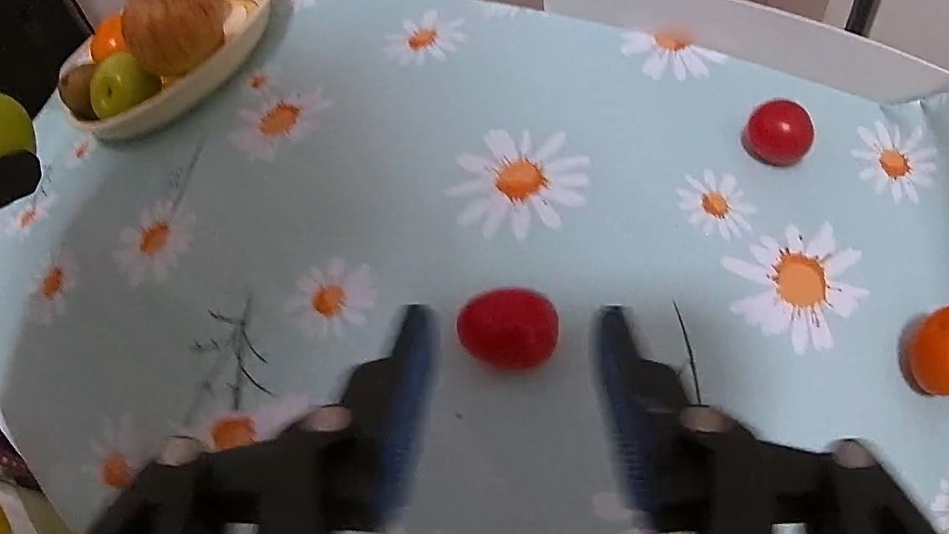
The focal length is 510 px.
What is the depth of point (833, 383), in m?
0.158
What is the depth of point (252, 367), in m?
0.188
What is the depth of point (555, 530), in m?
0.143
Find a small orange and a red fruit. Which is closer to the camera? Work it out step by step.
Small orange: pixel (107, 39), depth ≈ 30.2 cm
Red fruit: pixel (510, 326), depth ≈ 16.3 cm
Compare the depths: 16.3 < 30.2
Answer: red fruit
